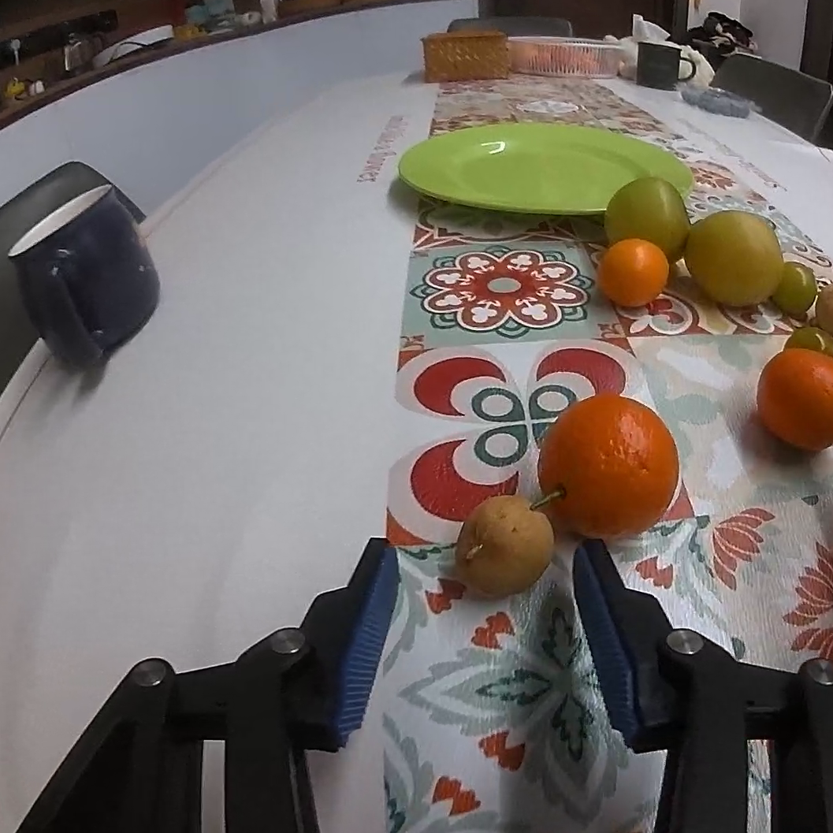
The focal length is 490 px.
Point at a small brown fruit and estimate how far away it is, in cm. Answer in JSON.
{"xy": [504, 544], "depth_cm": 12.1}
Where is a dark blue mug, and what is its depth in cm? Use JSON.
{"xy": [85, 271], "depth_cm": 18.8}
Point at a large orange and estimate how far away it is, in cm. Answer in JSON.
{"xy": [609, 466], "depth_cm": 12.5}
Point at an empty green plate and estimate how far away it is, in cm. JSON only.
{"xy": [544, 165], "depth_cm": 35.3}
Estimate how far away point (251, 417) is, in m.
0.186
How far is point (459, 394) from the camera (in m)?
0.189
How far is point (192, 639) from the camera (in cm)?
12.4
